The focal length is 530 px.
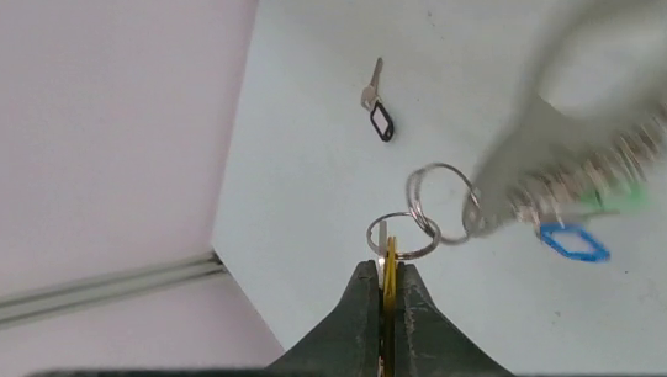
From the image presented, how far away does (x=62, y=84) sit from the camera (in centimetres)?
61.9

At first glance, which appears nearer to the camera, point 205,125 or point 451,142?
point 451,142

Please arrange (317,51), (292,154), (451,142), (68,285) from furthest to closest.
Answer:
(68,285), (292,154), (317,51), (451,142)

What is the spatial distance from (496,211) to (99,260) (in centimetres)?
59.0

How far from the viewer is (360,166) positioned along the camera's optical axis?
1.837 feet

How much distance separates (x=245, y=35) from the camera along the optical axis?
70.5 centimetres

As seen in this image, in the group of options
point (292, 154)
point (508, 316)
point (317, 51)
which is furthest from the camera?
point (292, 154)

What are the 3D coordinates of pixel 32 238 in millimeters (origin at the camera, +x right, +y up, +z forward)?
(-373, -63, 708)

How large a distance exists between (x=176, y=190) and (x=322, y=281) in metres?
0.279

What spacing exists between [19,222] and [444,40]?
0.555m

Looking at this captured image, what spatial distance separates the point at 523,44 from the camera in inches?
15.40

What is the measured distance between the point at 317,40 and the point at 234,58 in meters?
0.167

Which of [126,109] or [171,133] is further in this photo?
[171,133]

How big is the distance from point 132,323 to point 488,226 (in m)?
0.569

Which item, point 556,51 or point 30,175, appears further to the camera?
point 30,175

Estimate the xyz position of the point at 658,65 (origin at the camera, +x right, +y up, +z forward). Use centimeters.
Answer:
(20.7, 7.8, 31.6)

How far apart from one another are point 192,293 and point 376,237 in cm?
42.6

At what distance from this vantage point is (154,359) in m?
0.749

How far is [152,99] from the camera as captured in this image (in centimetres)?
68.8

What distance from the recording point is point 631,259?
0.342 meters

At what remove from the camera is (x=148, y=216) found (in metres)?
0.790

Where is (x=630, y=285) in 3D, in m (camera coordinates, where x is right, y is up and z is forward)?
(0.206, -0.067, 0.344)

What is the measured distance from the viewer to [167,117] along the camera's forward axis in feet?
2.342
